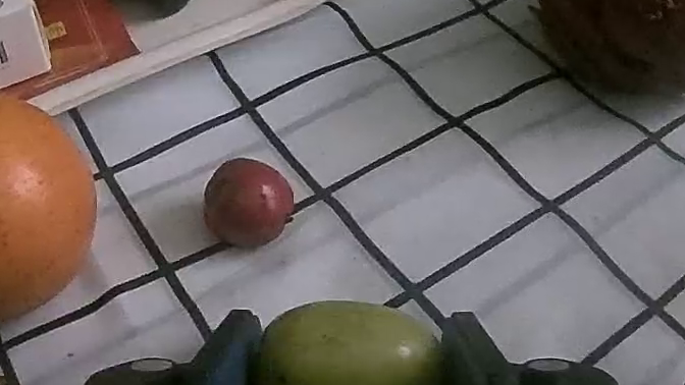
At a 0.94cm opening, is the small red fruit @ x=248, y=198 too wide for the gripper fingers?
Yes.
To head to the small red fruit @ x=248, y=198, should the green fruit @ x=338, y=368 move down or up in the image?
Up.
